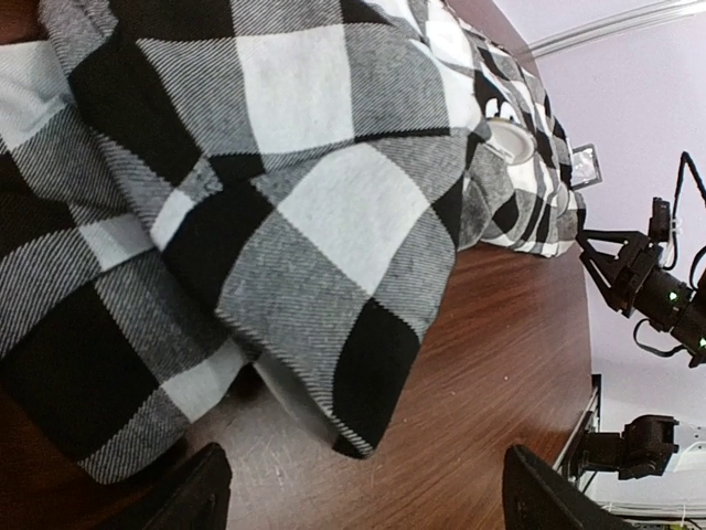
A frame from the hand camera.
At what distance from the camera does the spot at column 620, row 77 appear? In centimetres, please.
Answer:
55.5 centimetres
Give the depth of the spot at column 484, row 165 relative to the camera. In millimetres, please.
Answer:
187 millimetres
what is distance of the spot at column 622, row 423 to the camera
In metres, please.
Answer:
0.578 metres
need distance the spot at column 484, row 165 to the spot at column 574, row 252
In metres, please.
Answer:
0.452 metres
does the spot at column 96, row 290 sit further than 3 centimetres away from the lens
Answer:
yes
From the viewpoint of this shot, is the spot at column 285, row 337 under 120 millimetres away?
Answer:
yes
